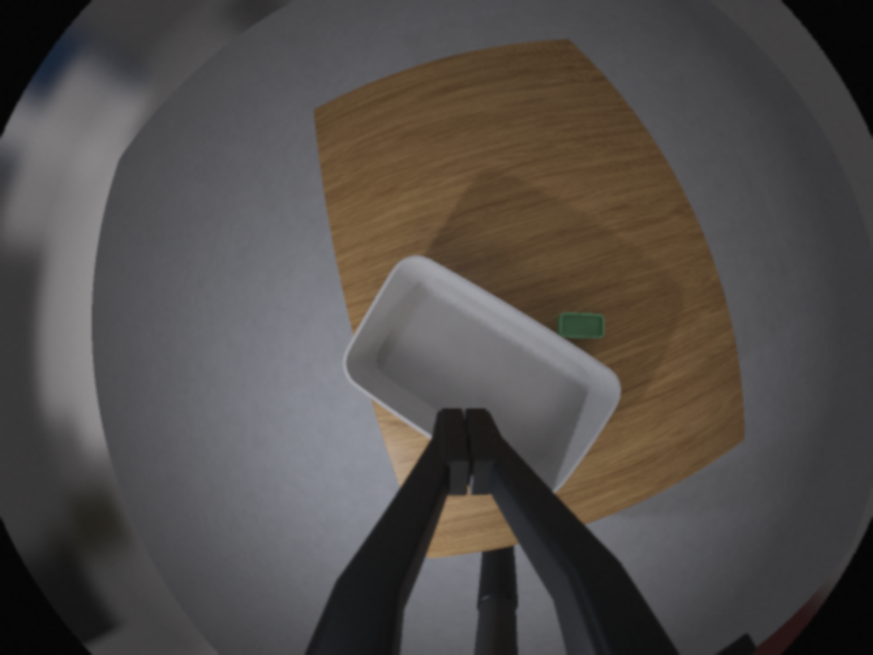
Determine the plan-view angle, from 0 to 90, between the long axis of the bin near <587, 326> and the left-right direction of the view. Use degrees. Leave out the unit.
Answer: 3
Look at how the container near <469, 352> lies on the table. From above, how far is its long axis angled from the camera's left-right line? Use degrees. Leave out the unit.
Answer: 32
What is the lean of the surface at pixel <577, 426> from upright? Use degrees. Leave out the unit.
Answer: 0
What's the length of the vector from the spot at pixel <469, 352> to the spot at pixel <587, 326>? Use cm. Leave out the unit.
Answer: 20.2
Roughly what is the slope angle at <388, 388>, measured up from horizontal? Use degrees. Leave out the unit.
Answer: 90
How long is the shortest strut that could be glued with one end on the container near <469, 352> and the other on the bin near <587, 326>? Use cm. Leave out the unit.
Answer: 1.7
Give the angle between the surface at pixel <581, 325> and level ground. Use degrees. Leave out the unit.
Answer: 0
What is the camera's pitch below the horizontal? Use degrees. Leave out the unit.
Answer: 79
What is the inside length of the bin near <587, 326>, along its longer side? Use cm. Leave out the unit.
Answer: 7.2
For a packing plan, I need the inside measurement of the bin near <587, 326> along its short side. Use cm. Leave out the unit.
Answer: 3.4
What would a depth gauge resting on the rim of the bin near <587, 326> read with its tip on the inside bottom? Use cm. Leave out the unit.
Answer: 1.9
